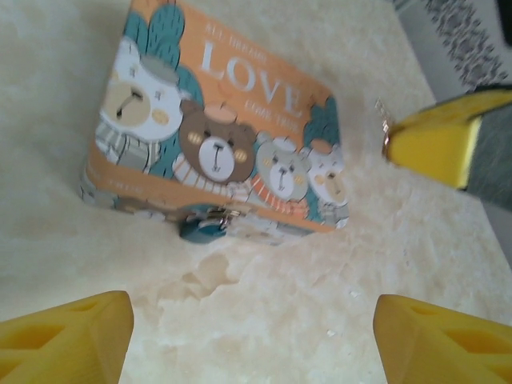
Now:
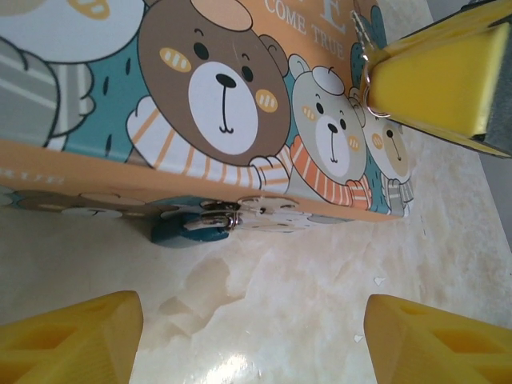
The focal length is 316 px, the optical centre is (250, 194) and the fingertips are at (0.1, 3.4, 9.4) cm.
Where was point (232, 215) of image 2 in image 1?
[223, 217]
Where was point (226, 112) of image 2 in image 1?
[217, 160]
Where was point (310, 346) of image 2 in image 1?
[287, 328]
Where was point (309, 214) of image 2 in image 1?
[275, 224]
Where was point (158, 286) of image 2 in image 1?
[182, 264]
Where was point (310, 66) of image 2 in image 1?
[271, 136]
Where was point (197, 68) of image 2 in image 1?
[204, 140]
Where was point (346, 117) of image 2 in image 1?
[294, 164]
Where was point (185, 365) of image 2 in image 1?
[195, 315]
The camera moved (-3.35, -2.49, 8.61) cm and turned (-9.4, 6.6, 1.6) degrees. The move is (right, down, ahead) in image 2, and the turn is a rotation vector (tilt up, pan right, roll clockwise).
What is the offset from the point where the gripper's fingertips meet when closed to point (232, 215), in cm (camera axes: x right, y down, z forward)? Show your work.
Match in image 1: (223, 217)
Lens distortion: small
Without the rotation = (223, 217) rotated by (9.4, -6.6, -1.6) degrees = (186, 166)
Shift in y = 166 - 215 = -49 px
Pixels from centre = 166 - 194 = -28 px
Depth = (focal length * move down - pixels from centre * move ahead) / shift = (316 * (-2.49) - (-28) * 8.61) / (-49) = (-786.84 - (-241.08)) / (-49) = -545.76 / (-49) = 11.1 cm
Right of the camera = (x - centre x) * depth / focal length = (232 - 250) * 11.1 / 316 = -0.6 cm
Down from the camera = (y - centre y) * depth / focal length = (215 - 194) * 11.1 / 316 = 0.7 cm
Offset = (right, down, depth) - fingertips = (-0.6, 0.7, 11.1) - (0.1, 3.4, 9.4) = (-0.7, -2.7, 1.7) cm
Between the fingers? no
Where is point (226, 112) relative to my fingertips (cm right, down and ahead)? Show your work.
Match in image 1: (217, 160)
Lens distortion: small
Without the rotation = (217, 160) rotated by (9.4, -6.6, -1.6) degrees = (176, 106)
Shift in x = 176 - 226 = -50 px
Pixels from centre = 176 - 250 = -74 px
Depth = (focal length * move right - pixels from centre * move ahead) / shift = (316 * (-3.35) - (-74) * 8.61) / (-50) = (-1058.6 - (-637.14)) / (-50) = -421.46 / (-50) = 8.4 cm
Right of the camera = (x - centre x) * depth / focal length = (226 - 250) * 8.4 / 316 = -0.6 cm
Down from the camera = (y - centre y) * depth / focal length = (112 - 194) * 8.4 / 316 = -2.2 cm
Offset = (right, down, depth) - fingertips = (-0.6, -2.2, 8.4) - (0.1, 3.4, 9.4) = (-0.7, -5.6, -1.0) cm
Between the fingers? no
